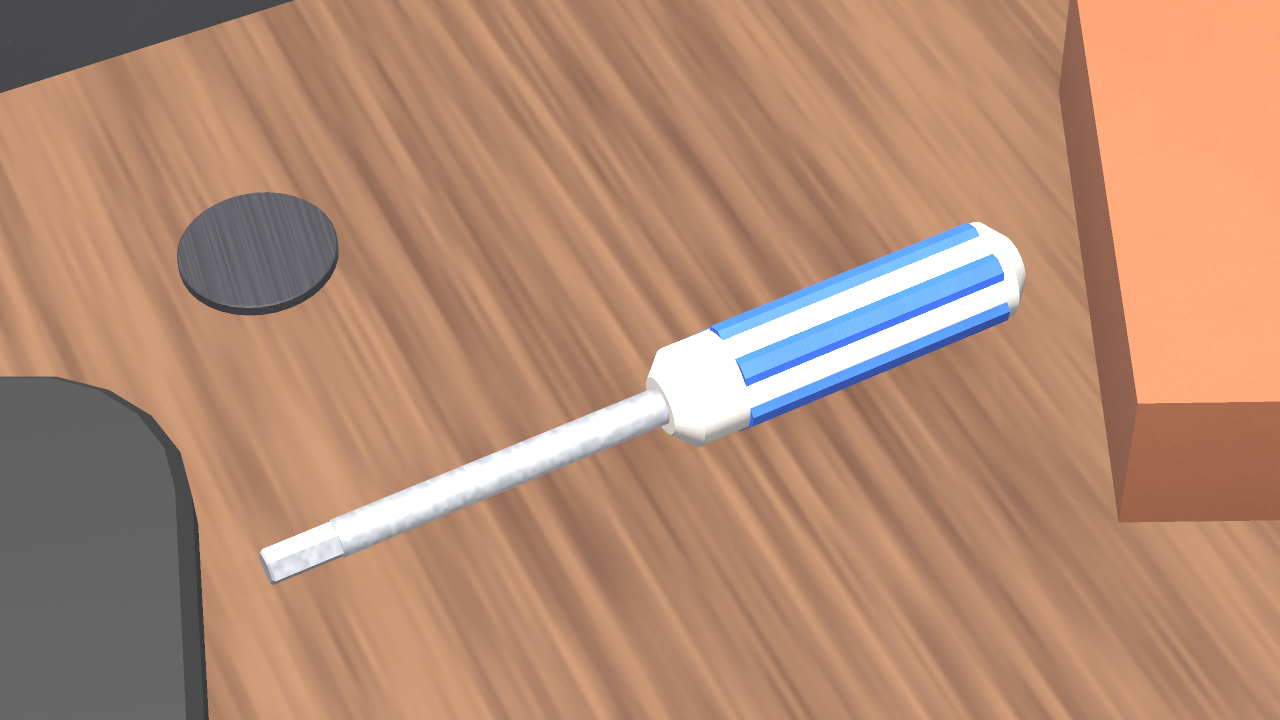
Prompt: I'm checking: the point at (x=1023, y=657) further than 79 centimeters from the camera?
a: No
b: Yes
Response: a

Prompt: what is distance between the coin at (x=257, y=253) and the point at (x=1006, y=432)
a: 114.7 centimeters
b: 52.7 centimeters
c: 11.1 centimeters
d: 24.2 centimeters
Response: c

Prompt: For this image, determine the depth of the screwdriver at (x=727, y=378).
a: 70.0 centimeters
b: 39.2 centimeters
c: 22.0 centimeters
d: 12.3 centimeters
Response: b

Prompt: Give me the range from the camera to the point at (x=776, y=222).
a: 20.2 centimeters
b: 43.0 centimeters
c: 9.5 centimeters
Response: b

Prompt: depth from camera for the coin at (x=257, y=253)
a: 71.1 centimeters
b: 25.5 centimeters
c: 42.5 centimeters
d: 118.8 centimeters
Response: c

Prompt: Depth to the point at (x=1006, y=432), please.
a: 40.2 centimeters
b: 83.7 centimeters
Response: a

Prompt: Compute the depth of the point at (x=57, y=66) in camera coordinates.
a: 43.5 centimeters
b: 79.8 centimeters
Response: b

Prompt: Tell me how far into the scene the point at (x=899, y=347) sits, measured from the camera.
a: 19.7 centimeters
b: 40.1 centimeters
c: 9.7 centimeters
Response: b

